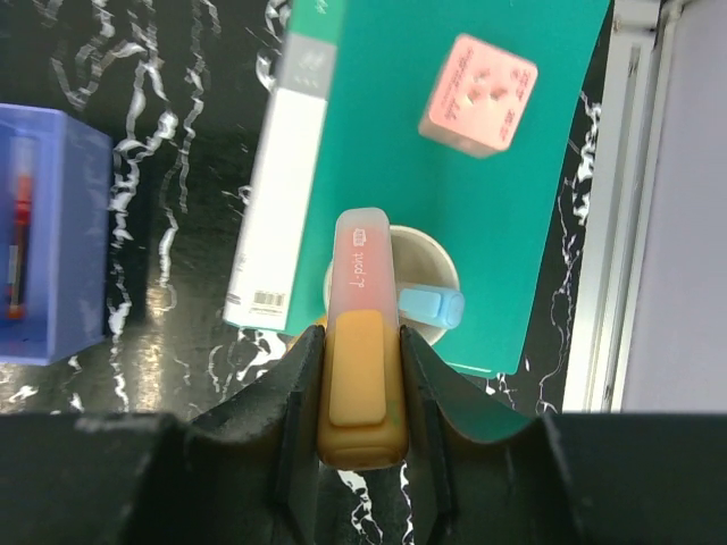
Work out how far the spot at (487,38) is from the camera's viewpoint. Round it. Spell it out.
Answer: thirty-five centimetres
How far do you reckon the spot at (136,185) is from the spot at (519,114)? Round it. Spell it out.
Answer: thirty centimetres
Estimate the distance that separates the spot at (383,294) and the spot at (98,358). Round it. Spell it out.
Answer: thirty-two centimetres
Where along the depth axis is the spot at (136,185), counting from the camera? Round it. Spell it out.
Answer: thirty-six centimetres
